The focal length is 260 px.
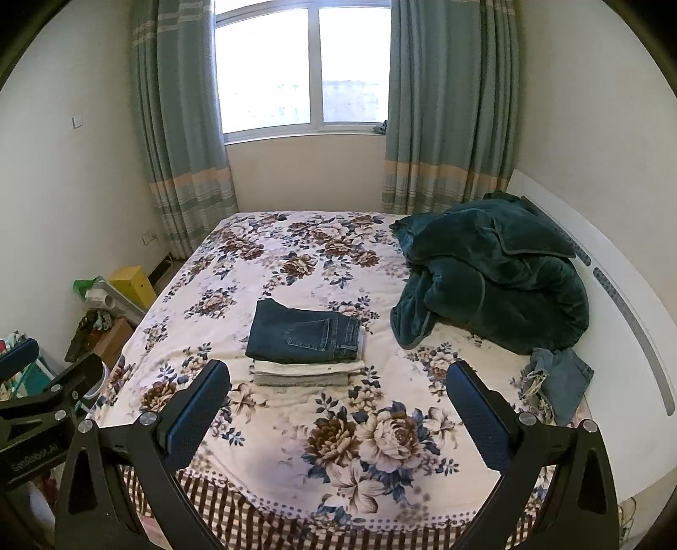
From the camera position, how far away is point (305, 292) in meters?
1.052

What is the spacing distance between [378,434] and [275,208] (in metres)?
1.669

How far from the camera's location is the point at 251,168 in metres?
1.650

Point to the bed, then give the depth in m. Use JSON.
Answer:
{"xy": [262, 262], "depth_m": 1.211}

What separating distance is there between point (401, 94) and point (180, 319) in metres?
1.651

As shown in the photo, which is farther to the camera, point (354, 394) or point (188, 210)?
point (188, 210)

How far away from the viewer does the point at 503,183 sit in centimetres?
141.3

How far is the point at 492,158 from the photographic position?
52.27 inches

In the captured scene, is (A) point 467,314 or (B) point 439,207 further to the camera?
(B) point 439,207

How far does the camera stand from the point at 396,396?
2.351 ft

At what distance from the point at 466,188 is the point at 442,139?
1.229 ft

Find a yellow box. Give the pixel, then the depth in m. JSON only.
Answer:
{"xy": [133, 284], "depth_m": 1.396}

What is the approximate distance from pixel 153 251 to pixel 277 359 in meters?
1.952

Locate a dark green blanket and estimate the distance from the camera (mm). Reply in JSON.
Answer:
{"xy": [495, 275], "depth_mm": 780}

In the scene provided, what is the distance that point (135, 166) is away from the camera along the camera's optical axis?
1438 mm

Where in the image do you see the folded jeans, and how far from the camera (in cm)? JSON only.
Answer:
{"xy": [306, 333], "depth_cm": 71.8}

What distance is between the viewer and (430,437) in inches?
23.95

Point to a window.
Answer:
(303, 68)

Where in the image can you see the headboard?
(626, 305)

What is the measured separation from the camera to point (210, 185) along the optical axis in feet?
5.522

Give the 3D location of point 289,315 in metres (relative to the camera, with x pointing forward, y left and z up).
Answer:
(0.771, 0.142, -0.083)

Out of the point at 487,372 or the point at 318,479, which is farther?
the point at 487,372

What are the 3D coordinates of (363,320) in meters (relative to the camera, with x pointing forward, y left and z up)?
(0.935, -0.095, -0.120)
